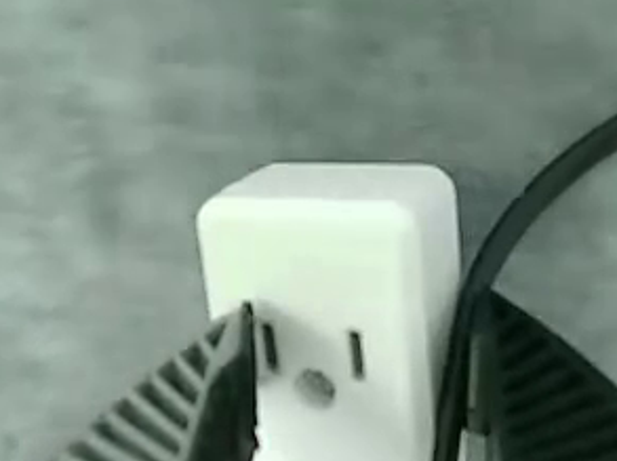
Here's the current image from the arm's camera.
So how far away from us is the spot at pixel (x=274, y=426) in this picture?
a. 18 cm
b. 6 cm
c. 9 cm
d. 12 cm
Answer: d
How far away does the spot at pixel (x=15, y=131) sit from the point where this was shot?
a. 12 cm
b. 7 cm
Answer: a
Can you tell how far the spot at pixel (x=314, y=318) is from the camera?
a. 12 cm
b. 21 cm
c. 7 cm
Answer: a
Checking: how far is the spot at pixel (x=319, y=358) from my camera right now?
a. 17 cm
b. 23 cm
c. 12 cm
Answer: c
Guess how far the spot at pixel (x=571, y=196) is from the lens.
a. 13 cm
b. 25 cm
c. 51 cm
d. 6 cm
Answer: a
